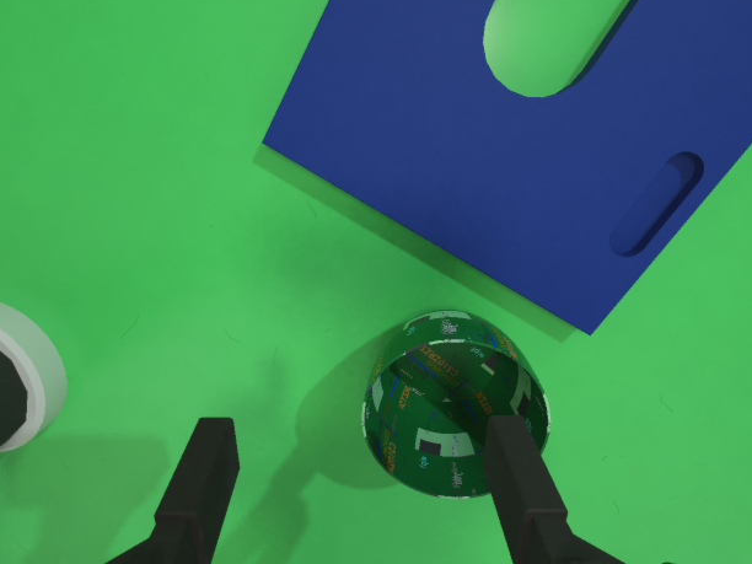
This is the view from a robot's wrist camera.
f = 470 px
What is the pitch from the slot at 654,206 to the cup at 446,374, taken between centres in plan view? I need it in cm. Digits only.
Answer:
12
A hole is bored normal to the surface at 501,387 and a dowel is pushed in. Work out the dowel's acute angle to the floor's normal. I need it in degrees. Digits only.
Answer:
68
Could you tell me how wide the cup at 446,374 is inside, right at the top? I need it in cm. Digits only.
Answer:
7
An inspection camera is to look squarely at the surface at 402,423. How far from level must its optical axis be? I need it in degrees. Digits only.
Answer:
13
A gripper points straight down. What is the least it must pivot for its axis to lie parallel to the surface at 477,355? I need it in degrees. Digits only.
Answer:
90
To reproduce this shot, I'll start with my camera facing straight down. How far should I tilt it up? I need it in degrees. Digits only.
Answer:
20
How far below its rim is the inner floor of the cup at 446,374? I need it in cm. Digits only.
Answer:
5
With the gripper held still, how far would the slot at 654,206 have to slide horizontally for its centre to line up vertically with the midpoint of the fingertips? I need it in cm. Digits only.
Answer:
12
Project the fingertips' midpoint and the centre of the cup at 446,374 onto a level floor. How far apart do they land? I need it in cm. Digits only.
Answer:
4
